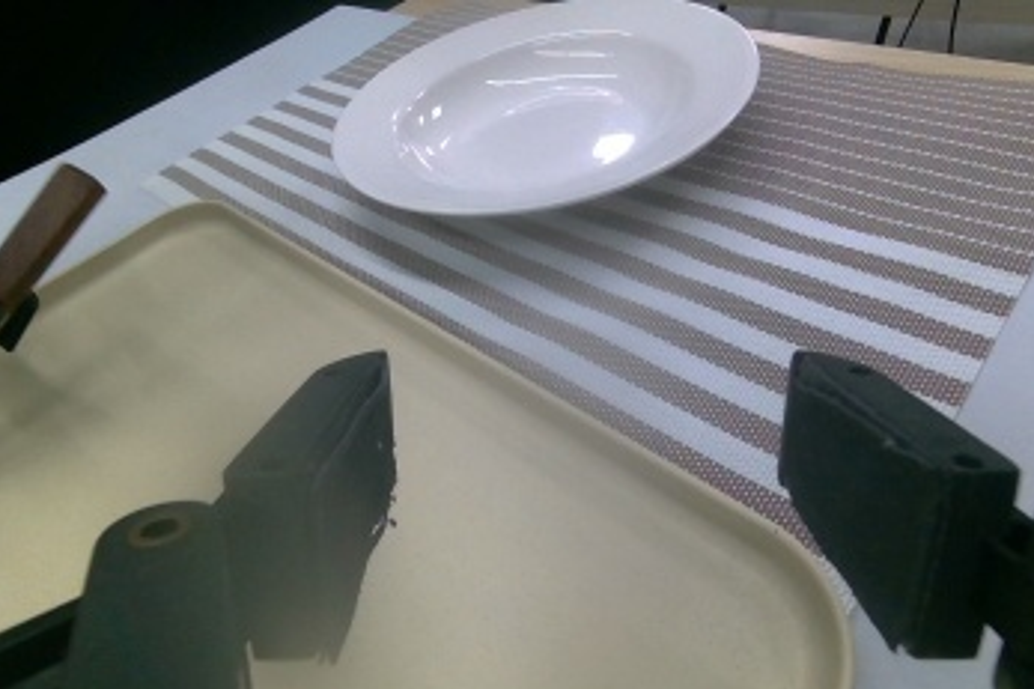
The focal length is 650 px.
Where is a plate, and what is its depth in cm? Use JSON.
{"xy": [543, 96], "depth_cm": 36.9}
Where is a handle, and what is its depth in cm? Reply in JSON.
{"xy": [43, 231], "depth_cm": 22.8}
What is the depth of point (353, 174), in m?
0.298
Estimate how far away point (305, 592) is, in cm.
6.7
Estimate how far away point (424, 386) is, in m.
0.240
